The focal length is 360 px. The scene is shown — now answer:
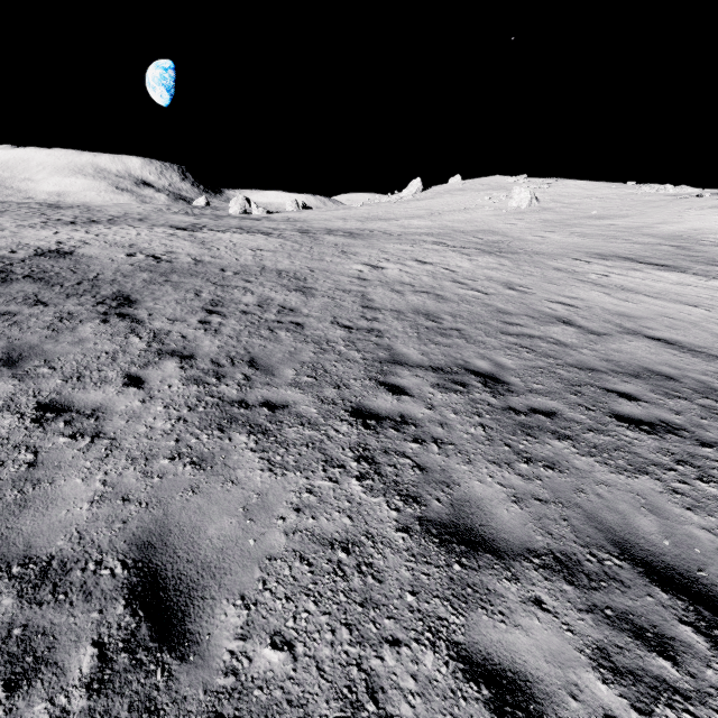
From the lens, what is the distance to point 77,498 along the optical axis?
336 cm

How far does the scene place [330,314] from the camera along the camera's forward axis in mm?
9875

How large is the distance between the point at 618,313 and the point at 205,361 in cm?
1254

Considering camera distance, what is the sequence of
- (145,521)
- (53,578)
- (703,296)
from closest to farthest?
(53,578), (145,521), (703,296)

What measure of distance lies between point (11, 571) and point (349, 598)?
252 centimetres

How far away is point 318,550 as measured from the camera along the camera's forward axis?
3033mm

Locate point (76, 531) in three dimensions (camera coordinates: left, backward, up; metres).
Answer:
(2.39, -3.04, -1.46)

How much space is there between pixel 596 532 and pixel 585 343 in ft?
22.2

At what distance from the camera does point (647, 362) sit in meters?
7.98

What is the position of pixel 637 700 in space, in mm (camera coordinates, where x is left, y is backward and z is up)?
(-1720, -2215, -2108)

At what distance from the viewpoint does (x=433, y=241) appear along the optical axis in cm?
2627

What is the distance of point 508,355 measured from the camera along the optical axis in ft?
25.8

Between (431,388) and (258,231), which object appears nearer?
(431,388)

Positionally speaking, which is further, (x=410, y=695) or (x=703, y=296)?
(x=703, y=296)

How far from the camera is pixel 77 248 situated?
57.5 ft

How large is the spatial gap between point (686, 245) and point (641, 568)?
3020 centimetres

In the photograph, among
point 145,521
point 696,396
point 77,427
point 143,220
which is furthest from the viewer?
point 143,220

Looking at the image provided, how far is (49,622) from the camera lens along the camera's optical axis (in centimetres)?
238

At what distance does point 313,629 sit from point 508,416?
401 centimetres

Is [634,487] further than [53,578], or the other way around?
[634,487]

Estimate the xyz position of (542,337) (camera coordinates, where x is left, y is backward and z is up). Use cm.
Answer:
(-472, -924, 56)

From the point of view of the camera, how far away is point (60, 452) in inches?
155

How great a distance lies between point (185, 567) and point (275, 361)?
416cm
